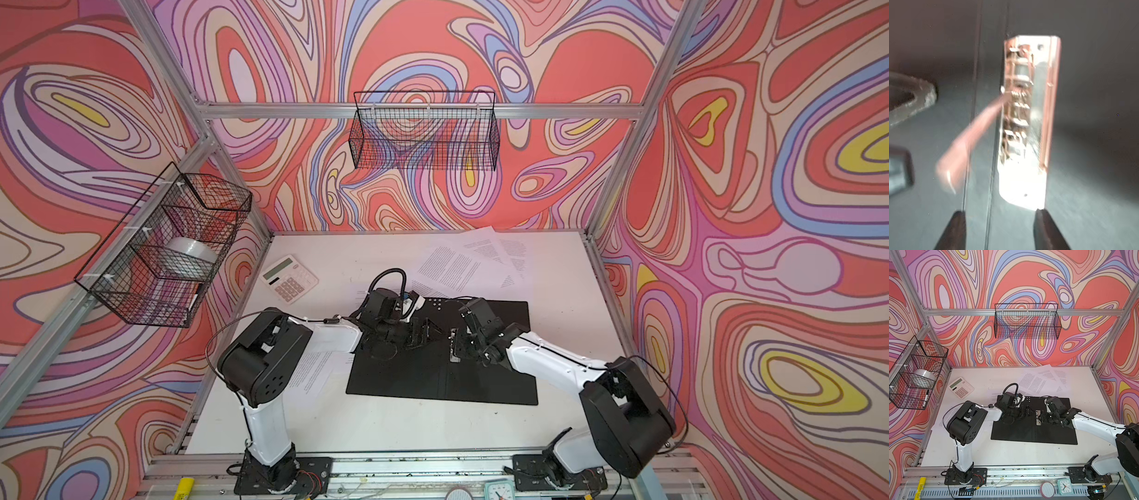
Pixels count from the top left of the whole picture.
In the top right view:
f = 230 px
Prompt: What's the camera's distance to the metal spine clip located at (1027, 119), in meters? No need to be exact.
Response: 0.15 m or so.

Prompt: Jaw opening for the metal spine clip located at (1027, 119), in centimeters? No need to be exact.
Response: About 3 cm, judging by the image.

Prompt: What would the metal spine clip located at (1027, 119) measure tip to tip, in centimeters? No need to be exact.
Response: Estimated 11 cm.

